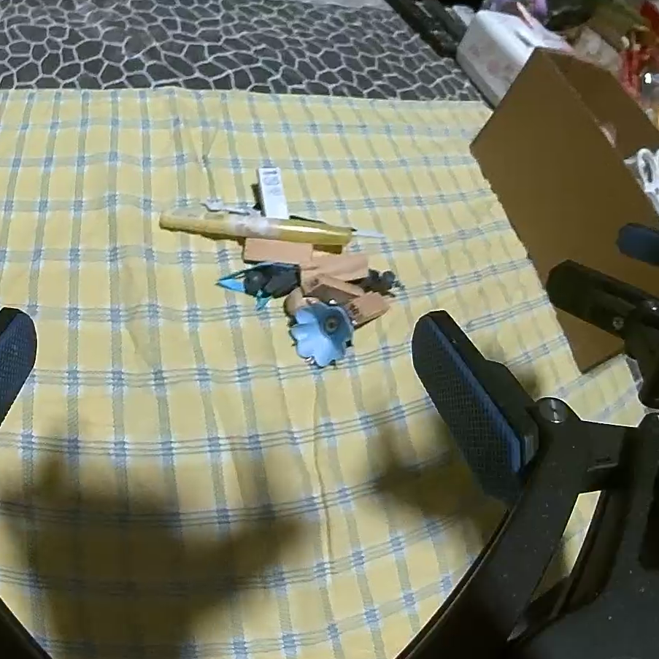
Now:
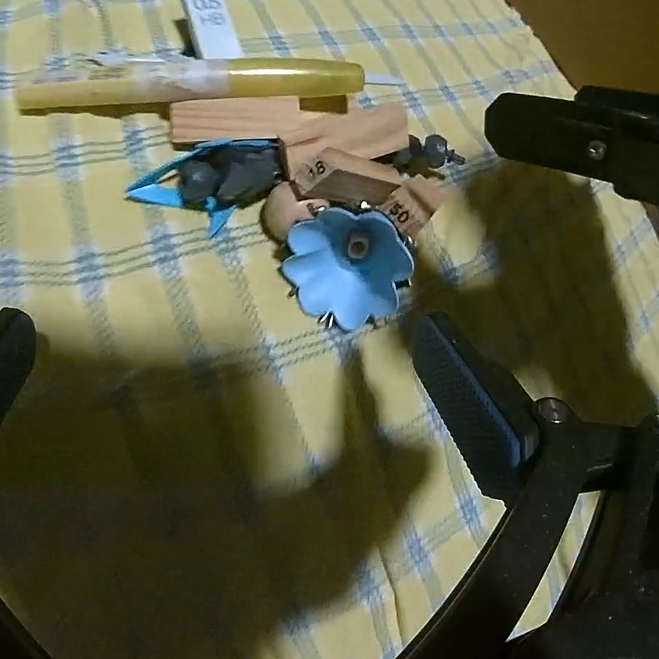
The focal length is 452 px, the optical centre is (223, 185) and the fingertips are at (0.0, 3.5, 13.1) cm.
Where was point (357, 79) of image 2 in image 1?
[348, 236]
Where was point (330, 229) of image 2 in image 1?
[317, 313]
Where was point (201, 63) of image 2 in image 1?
[264, 219]
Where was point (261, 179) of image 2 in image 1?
[287, 284]
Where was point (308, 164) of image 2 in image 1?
[310, 280]
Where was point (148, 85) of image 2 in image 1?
[235, 227]
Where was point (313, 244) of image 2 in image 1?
[308, 320]
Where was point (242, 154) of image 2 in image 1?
[279, 270]
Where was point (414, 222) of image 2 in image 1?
[362, 316]
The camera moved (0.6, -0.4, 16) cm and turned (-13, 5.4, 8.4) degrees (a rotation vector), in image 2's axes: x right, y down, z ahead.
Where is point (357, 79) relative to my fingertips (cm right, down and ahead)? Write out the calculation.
Match in image 1: (348, 236)
Lens distortion: small
With the camera's turn undone = (348, 236) rotated by (13, -5.4, -8.4) degrees = (302, 118)
Shift in x = 302 - 357 = -55 px
Pixels from centre = 302 - 223 = 79 px
Depth = (focal length * move right - pixels from centre * move ahead) / shift = (452 * 0.6 - 79 * 16) / (-55) = (271.2 - 1264) / (-55) = -992.8 / (-55) = 18.1 cm
Right of the camera ~ 5.6 cm
Down from the camera ~ -4.4 cm
Offset = (right, down, depth) - fingertips = (5.6, -4.4, 18.1) - (0.0, 3.5, 13.1) = (5.6, -7.9, 5.0) cm
Between the fingers? no
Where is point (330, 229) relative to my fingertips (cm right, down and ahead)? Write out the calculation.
Match in image 1: (317, 313)
Lens distortion: too large to triangulate
Estimated depth ~ 15.1 cm
Right of the camera = (x - centre x) * depth / focal length = (330 - 223) * 15.1 / 452 = 3.6 cm
Down from the camera = (y - centre y) * depth / focal length = (229 - 185) * 15.1 / 452 = 1.5 cm
Offset = (right, down, depth) - fingertips = (3.6, 1.5, 15.1) - (0.0, 3.5, 13.1) = (3.6, -2.0, 2.0) cm
Between the fingers? no
